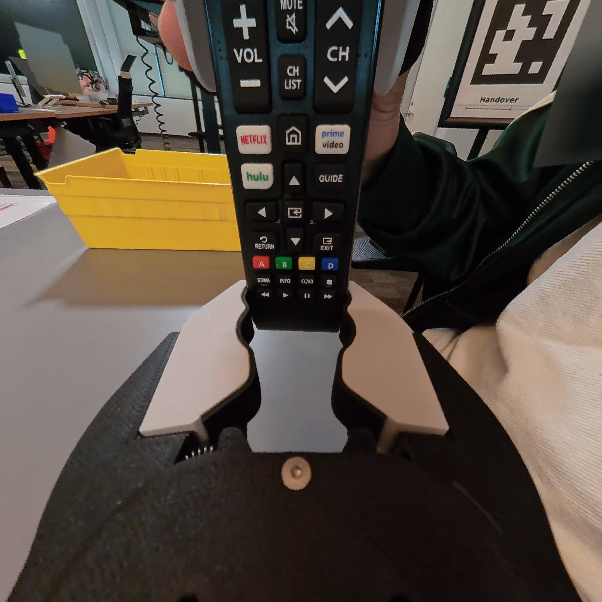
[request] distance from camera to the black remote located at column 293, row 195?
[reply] About 87 mm
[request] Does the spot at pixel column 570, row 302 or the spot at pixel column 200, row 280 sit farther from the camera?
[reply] The spot at pixel column 200, row 280
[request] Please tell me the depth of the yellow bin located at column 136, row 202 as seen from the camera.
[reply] About 329 mm
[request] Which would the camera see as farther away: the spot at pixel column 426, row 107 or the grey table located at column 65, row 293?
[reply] The spot at pixel column 426, row 107
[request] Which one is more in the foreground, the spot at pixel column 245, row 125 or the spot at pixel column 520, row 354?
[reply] The spot at pixel column 245, row 125
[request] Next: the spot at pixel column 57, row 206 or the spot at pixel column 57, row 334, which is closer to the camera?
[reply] The spot at pixel column 57, row 334
